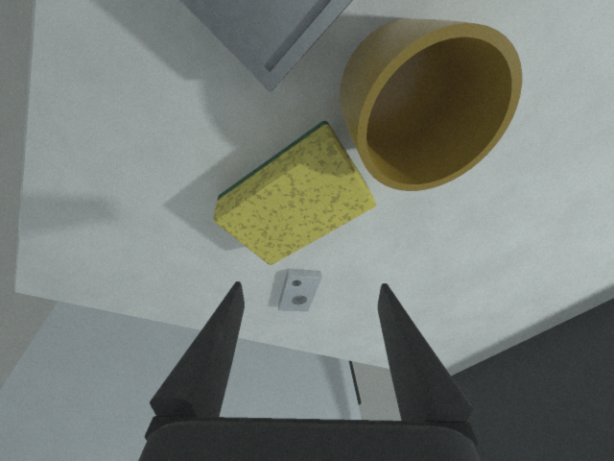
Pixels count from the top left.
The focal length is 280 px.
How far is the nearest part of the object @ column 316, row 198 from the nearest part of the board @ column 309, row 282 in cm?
4.3 centimeters
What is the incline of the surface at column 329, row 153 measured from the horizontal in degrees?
0°
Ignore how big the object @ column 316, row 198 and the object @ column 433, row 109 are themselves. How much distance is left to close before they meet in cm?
0.8 centimeters
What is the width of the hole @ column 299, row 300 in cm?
1.8 centimeters
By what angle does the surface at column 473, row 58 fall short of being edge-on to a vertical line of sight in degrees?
3°
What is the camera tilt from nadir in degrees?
42°
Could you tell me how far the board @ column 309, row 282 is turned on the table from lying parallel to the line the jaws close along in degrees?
77°
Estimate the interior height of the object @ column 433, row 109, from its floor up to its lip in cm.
5.4 centimeters
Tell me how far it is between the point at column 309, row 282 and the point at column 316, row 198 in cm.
12.5 centimeters
